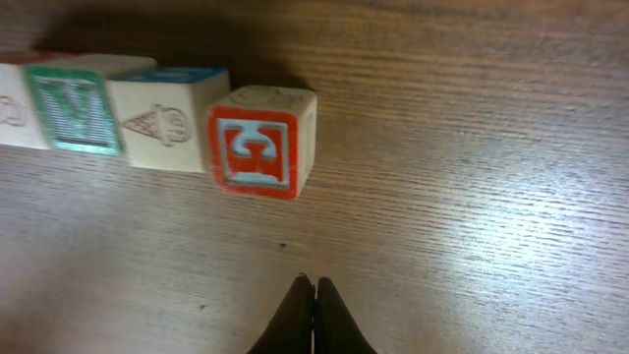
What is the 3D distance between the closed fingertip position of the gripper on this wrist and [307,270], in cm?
6.8

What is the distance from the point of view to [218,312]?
190 mm

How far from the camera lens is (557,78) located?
103 millimetres

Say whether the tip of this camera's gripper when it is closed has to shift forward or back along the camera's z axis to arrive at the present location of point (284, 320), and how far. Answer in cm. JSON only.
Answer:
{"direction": "back", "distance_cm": 2.8}

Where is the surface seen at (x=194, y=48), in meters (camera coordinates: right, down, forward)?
(-0.045, -0.048, 0.121)

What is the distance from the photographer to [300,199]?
5.61 inches

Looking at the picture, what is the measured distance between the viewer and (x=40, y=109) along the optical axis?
108mm

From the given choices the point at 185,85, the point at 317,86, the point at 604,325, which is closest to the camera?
the point at 185,85

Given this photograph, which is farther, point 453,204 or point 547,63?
point 453,204

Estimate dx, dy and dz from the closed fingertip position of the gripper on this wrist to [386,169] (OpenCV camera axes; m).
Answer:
(0.030, -0.037, 0.034)

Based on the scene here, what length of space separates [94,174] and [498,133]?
182 millimetres

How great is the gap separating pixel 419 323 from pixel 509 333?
0.043 meters

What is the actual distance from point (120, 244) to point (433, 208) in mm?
168

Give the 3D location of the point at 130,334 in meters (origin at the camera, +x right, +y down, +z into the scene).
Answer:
(-0.127, 0.111, 0.220)

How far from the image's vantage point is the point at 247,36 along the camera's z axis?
115mm

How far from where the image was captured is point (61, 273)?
203 mm

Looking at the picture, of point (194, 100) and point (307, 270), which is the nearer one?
point (194, 100)

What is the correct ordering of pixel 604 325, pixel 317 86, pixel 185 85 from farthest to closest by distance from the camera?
pixel 604 325 > pixel 317 86 > pixel 185 85

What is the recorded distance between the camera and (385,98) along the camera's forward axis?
0.116 meters

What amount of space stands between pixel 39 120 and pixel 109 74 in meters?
0.034

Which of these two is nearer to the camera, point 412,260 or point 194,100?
point 194,100

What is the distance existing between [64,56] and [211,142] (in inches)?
2.85

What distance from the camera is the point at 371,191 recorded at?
134 mm

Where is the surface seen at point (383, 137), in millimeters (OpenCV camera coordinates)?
(28, -15, 123)

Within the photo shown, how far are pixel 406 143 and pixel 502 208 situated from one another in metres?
0.048

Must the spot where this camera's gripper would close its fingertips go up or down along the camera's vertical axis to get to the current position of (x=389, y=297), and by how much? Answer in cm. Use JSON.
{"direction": "down", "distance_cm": 2.6}

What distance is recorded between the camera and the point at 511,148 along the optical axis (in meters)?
0.116
